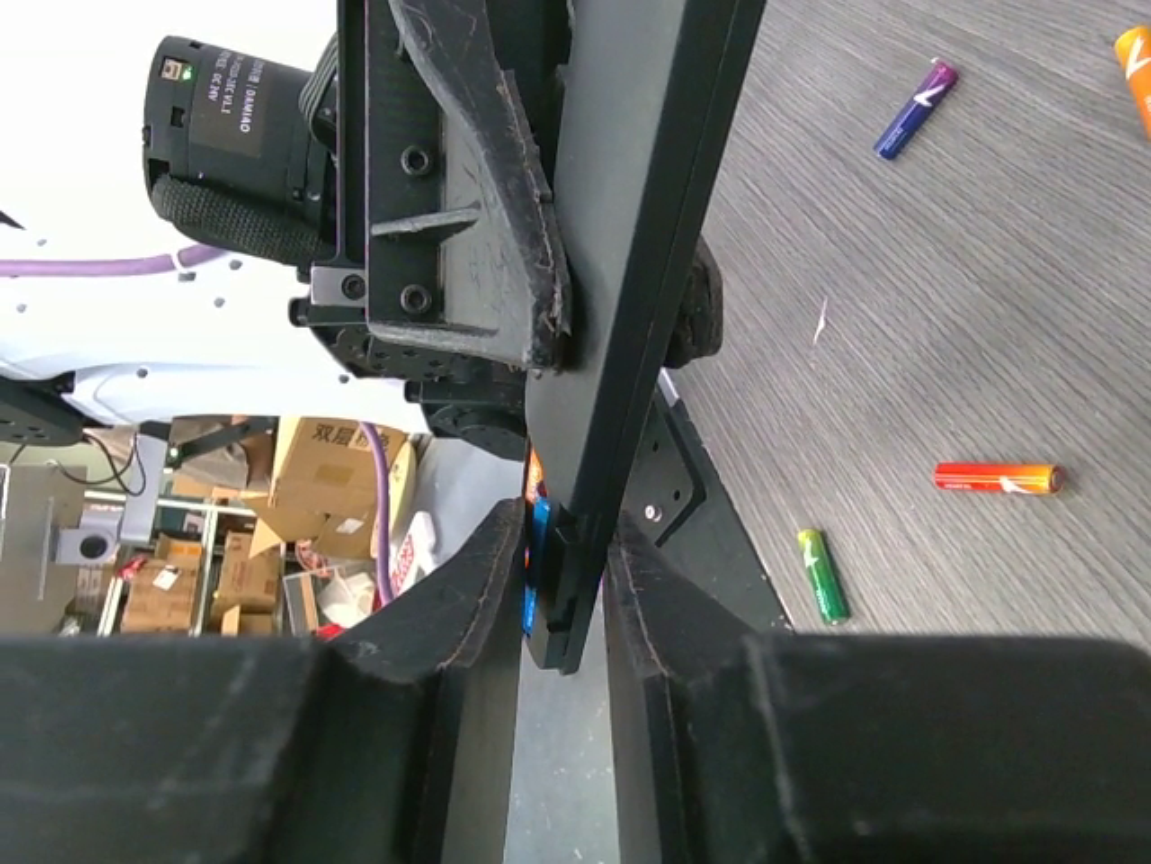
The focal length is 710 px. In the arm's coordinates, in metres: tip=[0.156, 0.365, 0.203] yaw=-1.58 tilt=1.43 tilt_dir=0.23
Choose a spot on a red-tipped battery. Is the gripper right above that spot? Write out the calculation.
Red-tipped battery: at (954, 476)
Going straight down, the gripper lands at: (1043, 601)
Error right in the picture ≈ -0.015 m
Error up in the picture ≈ 0.048 m
Picture right, in the arm's axes = (cos(yaw), sin(yaw)) = (cos(-1.58), sin(-1.58)) = (-0.009, -1.000)
Picture up, in the arm's axes = (-sin(yaw), cos(yaw)) = (1.000, -0.009)
Move = error right × picture right + error up × picture up = -0.015 × (-0.009, -1.000) + 0.048 × (1.000, -0.009) = (0.048, 0.015) m
Target = tip + move = (0.156, 0.365) + (0.048, 0.015) = (0.204, 0.380) m
Distance to move = √(0.048² + 0.015²) = 0.050 m
Lined up (within 0.02 m)? 0.050 ≥ 0.02, so no
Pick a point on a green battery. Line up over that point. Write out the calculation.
Green battery: at (820, 571)
Going straight down, the gripper lands at: (1043, 601)
Error right in the picture ≈ -0.086 m
Error up in the picture ≈ 0.025 m
Picture right, in the arm's axes = (cos(yaw), sin(yaw)) = (cos(-1.58), sin(-1.58)) = (-0.009, -1.000)
Picture up, in the arm's axes = (-sin(yaw), cos(yaw)) = (1.000, -0.009)
Move = error right × picture right + error up × picture up = -0.086 × (-0.009, -1.000) + 0.025 × (1.000, -0.009) = (0.026, 0.086) m
Target = tip + move = (0.156, 0.365) + (0.026, 0.086) = (0.182, 0.451) m
Distance to move = √(0.026² + 0.086²) = 0.090 m
Lined up before moving (within 0.02 m)? 0.090 ≥ 0.02, so no
